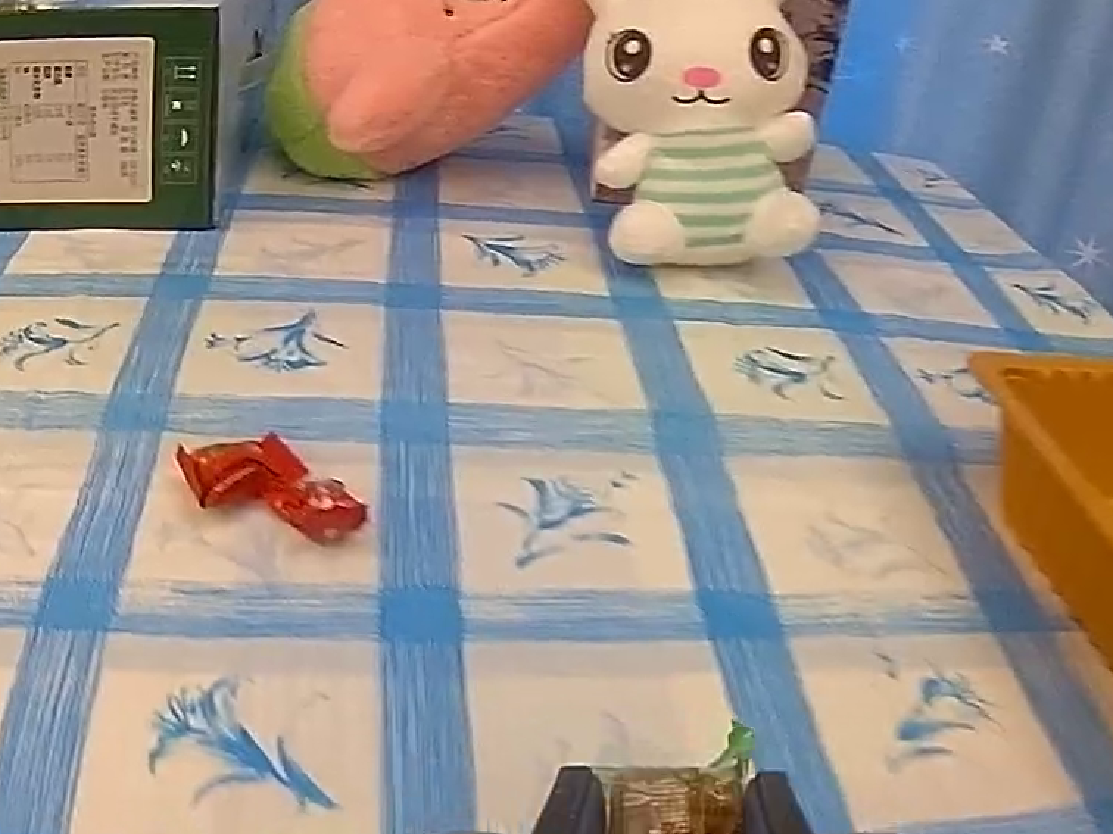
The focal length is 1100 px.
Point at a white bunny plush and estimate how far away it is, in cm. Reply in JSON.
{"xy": [710, 106], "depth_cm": 57.2}
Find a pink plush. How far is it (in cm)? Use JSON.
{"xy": [430, 55], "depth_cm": 59.4}
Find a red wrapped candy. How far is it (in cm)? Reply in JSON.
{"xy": [261, 472], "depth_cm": 40.0}
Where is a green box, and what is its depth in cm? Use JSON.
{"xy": [77, 91], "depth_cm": 49.4}
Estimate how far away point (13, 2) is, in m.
0.471
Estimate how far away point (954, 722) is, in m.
0.388
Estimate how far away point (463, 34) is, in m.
0.613
